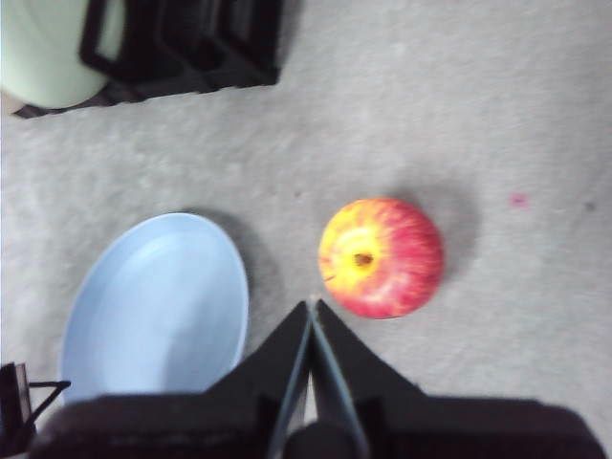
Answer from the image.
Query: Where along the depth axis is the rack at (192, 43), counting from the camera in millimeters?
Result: 379 mm.
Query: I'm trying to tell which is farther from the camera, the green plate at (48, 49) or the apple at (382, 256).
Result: The green plate.
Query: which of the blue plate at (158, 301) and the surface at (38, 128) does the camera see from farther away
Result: The surface at (38, 128).
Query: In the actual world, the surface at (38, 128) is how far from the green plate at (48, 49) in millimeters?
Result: 227 mm.
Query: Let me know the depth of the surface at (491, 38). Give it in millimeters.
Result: 290 mm.
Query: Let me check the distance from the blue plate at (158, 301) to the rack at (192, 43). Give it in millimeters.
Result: 236 mm.
